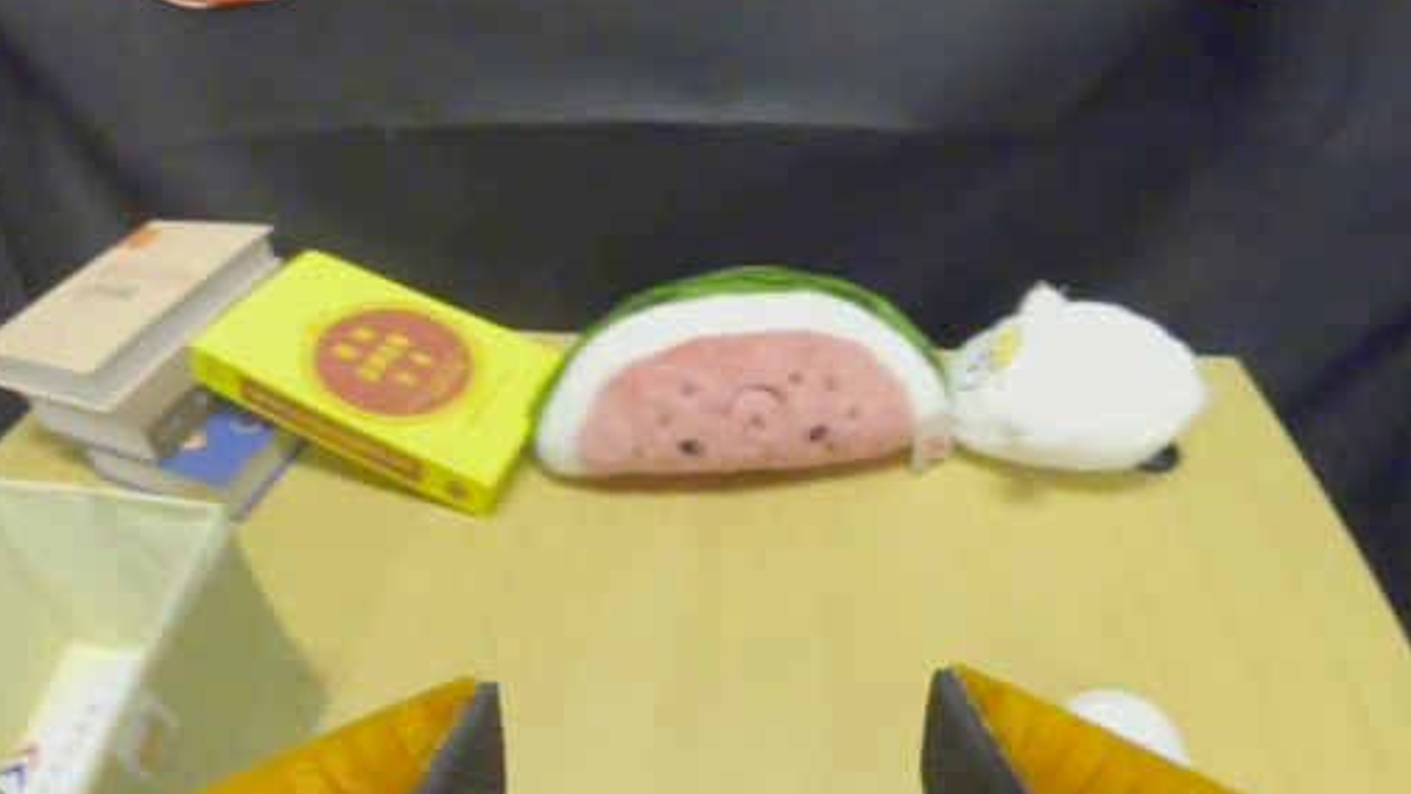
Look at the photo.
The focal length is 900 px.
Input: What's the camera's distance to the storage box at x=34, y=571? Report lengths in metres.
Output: 0.417 m.
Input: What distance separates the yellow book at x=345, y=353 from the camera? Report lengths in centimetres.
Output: 63.8 cm.
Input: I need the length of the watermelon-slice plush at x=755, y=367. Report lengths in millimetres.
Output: 270 mm.
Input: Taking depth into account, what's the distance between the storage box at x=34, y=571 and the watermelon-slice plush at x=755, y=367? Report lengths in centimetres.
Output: 51.1 cm.
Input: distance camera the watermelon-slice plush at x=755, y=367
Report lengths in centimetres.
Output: 60.6 cm.
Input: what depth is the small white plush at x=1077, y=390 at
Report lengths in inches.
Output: 23.5 in.
